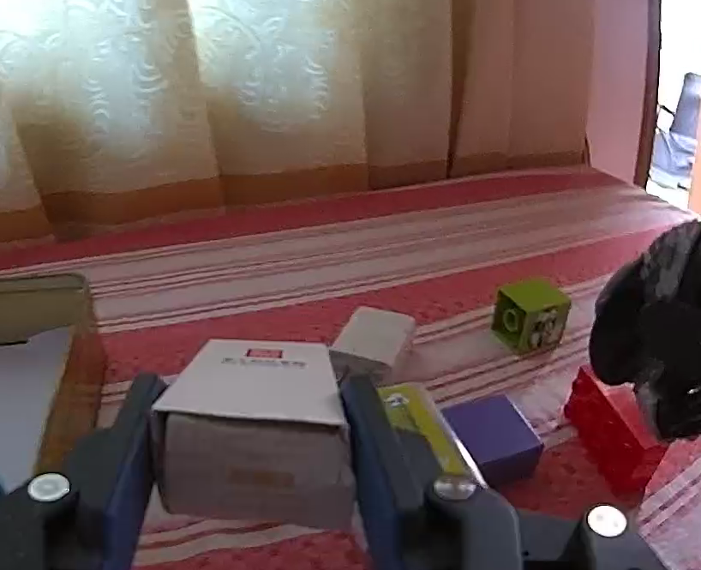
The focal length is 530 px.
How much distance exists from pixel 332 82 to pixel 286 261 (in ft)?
0.58

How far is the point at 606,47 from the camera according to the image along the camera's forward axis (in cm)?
67.7

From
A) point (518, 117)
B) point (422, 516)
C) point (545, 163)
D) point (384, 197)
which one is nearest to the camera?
point (422, 516)

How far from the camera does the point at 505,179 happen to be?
1.953 feet

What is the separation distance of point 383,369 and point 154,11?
0.31 meters

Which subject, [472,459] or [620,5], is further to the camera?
[620,5]

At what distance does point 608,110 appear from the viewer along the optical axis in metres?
0.73

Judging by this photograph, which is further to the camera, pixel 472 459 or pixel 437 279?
pixel 437 279

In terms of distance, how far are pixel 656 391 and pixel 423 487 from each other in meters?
0.10

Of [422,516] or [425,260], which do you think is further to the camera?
[425,260]

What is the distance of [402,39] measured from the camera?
0.48m

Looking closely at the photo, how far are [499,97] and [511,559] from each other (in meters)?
0.57

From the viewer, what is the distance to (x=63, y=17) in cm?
33.7

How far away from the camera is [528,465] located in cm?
21.7

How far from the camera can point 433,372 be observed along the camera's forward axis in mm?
289

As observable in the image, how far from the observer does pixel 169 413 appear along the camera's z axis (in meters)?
0.10

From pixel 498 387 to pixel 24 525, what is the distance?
0.25m

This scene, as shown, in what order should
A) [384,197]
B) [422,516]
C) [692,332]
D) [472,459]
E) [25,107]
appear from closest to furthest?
[422,516] < [692,332] < [472,459] < [25,107] < [384,197]

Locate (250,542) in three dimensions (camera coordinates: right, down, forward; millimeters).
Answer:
(-35, 102, 186)

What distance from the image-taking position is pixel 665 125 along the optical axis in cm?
363.3

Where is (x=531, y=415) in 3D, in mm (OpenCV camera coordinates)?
(97, 68, 258)

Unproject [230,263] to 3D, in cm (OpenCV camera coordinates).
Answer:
(-9.2, -1.6, 39.3)

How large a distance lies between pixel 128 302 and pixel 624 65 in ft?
2.65
